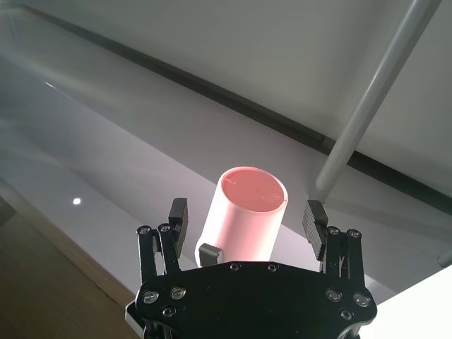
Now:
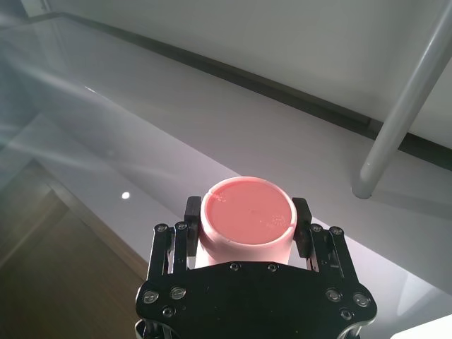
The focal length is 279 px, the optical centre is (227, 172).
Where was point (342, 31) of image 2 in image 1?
[304, 57]
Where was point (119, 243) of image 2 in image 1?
[71, 248]
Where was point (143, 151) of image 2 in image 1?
[106, 153]
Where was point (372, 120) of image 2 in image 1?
[326, 137]
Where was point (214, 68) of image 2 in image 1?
[182, 78]
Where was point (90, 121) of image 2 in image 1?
[48, 119]
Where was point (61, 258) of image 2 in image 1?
[1, 266]
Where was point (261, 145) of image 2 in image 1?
[228, 154]
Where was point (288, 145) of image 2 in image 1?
[252, 155]
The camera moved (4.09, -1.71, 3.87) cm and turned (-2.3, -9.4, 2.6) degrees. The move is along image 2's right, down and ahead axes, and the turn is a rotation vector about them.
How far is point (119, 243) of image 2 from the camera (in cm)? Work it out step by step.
Same point in image 1: (71, 248)
Lens distortion: small
Without the rotation = (71, 248) rotated by (2.3, 9.4, -2.6) degrees = (131, 237)
Disparity in x = 131 − 119 = 12 px
Pixels from centre = 131 − 227 = -96 px
Depth = (focal length × move right − pixels from centre × move ahead) ÷ disparity = (279 × 4.09 − (-96) × 3.87) ÷ 12 = (1141.11 − (-371.52)) ÷ 12 = 1512.63 ÷ 12 = 126.1 cm
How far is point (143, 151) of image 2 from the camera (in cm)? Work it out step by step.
Same point in image 1: (106, 153)
Lens distortion: small
Without the rotation = (106, 153) rotated by (2.3, 9.4, -2.6) degrees = (156, 147)
Disparity in x = 156 − 143 = 13 px
Pixels from centre = 156 − 227 = -71 px
Depth = (focal length × move right − pixels from centre × move ahead) ÷ disparity = (279 × 4.09 − (-71) × 3.87) ÷ 13 = (1141.11 − (-274.77)) ÷ 13 = 1415.88 ÷ 13 = 108.9 cm
